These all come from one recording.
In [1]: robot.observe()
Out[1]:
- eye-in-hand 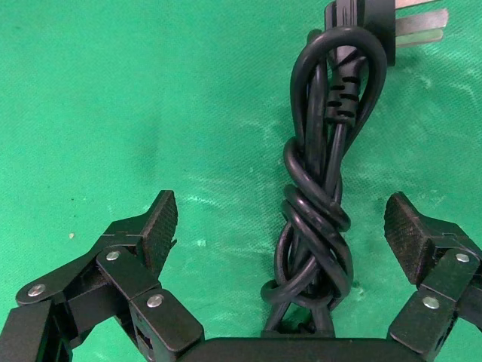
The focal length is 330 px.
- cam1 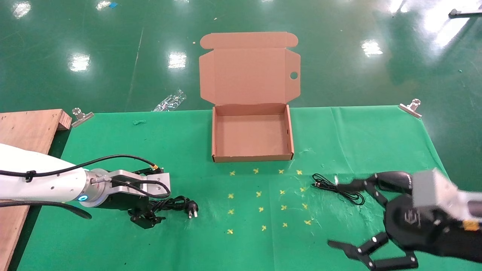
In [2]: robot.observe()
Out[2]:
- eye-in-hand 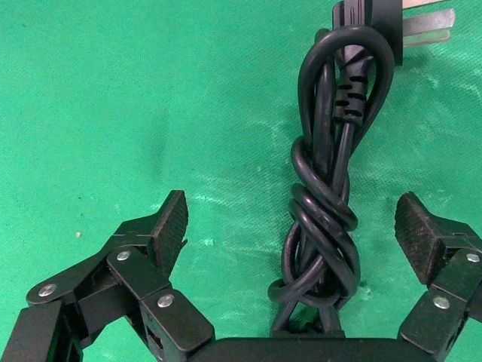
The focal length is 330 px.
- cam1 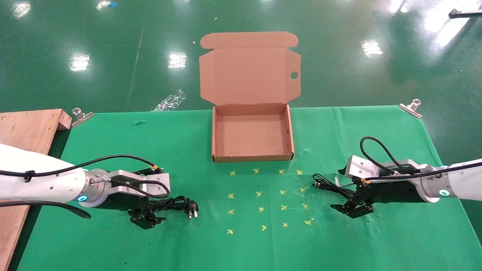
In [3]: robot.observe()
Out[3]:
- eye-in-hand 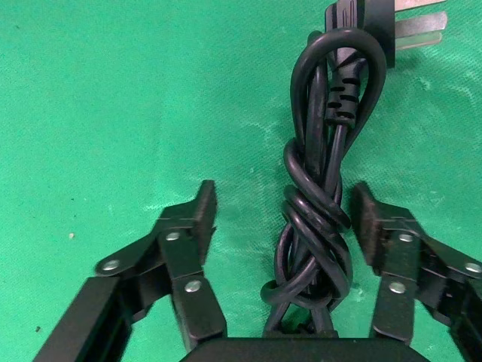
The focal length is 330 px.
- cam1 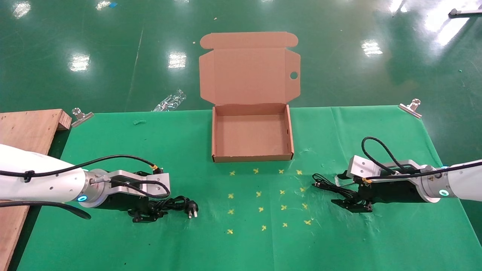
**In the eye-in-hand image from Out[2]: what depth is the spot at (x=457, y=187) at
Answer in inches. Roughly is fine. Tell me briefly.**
Depth: 6 in.

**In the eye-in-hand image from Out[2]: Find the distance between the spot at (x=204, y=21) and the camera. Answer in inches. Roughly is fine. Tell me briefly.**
I'd say 6 in.

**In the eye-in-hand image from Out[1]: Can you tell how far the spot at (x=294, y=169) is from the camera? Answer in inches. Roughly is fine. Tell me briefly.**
The spot at (x=294, y=169) sits about 5 in away.

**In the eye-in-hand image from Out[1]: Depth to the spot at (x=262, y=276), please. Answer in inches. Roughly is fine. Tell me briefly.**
7 in.

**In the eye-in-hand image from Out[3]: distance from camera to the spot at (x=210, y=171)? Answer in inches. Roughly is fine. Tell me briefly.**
Looks like 7 in.

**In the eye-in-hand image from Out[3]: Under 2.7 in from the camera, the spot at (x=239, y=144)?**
no

